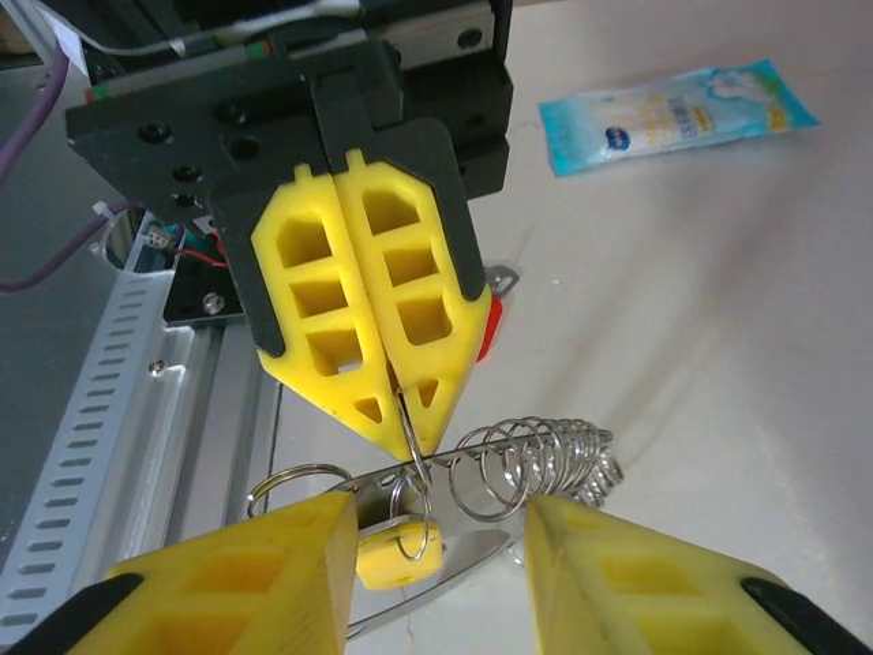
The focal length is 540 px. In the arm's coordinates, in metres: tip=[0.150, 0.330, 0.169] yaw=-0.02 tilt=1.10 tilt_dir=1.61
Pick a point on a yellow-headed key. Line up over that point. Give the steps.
Yellow-headed key: at (397, 557)
Spot straight below the gripper: (451, 549)
Offset right in the image: about -0.011 m
Offset up in the image: about -0.002 m
Image right, in the arm's axes = (cos(yaw), sin(yaw)) = (cos(-0.02), sin(-0.02)) = (1.000, -0.020)
Image up, in the arm's axes = (-sin(yaw), cos(yaw)) = (0.020, 1.000)
Move = offset right * image right + offset up * image up = -0.011 * (1.000, -0.020) + (-0.002) * (0.020, 1.000) = (-0.011, -0.002) m
Target = tip + move = (0.150, 0.330) + (-0.011, -0.002) = (0.139, 0.328) m
Distance to move = sqrt((-0.011)^2 + (-0.002)^2) = 0.011 m
Already lined up (within 0.02 m)? 0.011 < 0.02, so yes
